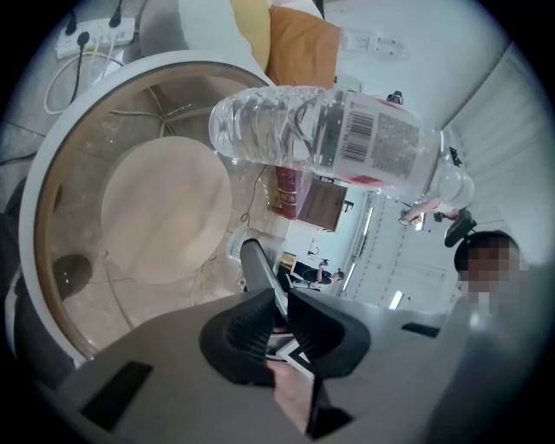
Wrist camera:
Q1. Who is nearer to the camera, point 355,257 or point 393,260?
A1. point 393,260

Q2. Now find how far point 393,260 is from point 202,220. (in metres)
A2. about 4.35 metres

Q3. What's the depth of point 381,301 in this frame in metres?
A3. about 2.63 metres

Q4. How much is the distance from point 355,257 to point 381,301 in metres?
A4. about 2.73 metres

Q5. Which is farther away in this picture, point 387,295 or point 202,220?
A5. point 387,295

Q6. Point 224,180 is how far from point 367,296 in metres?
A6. about 4.96 metres

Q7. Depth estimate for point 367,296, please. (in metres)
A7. about 3.43 metres

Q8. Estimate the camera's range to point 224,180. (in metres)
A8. about 0.47 metres

